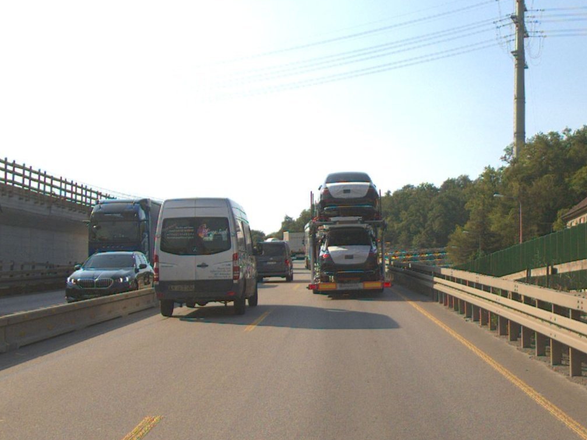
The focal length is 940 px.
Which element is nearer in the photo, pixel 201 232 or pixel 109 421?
pixel 109 421

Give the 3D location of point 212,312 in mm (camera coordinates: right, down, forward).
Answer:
(-1984, 2166, 23300)

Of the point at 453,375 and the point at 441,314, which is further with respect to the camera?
the point at 441,314

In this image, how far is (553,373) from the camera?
1116 cm

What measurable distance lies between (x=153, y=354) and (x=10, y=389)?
3441mm

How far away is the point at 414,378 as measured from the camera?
10.9m

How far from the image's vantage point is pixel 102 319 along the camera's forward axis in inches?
791

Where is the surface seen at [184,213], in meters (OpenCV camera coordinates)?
(-2.39, -0.15, 20.91)

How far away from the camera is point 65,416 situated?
8663mm

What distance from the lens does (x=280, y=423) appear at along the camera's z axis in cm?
820

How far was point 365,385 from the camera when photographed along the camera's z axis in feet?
33.7

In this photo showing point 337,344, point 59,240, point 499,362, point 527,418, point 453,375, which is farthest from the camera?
point 59,240

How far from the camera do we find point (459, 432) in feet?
25.3

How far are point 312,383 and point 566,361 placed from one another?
3772 mm

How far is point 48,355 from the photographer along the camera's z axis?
551 inches

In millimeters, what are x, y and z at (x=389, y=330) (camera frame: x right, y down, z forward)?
(1761, 1920, 17125)

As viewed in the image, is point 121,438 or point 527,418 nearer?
point 121,438

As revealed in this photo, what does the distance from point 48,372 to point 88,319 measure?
7344 mm

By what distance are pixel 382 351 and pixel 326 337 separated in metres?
2.29

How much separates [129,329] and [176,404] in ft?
31.4

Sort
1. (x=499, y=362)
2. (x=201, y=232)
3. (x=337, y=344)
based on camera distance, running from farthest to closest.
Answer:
(x=201, y=232) → (x=337, y=344) → (x=499, y=362)

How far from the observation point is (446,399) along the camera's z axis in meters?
9.36

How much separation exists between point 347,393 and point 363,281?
65.0 feet
